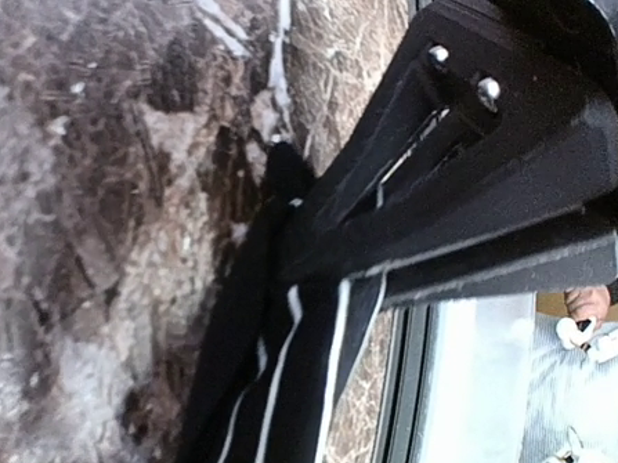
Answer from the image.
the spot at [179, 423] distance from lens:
0.094 metres
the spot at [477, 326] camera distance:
0.307 metres
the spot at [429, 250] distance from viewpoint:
0.091 metres
